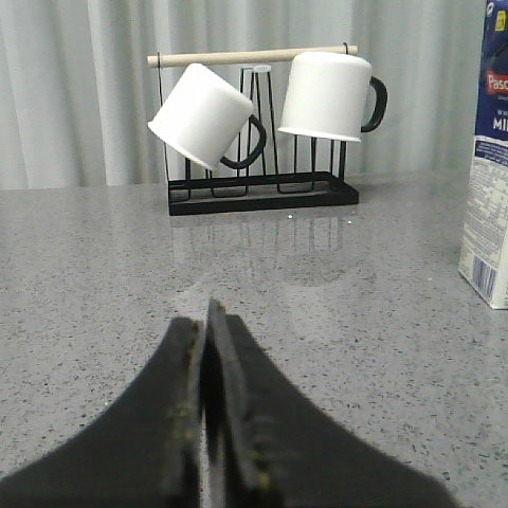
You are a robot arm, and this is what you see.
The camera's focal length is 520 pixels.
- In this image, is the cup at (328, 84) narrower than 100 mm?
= Yep.
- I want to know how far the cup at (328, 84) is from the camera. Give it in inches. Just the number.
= 21.5
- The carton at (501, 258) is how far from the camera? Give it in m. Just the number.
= 0.350
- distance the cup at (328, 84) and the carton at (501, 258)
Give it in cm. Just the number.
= 26.9
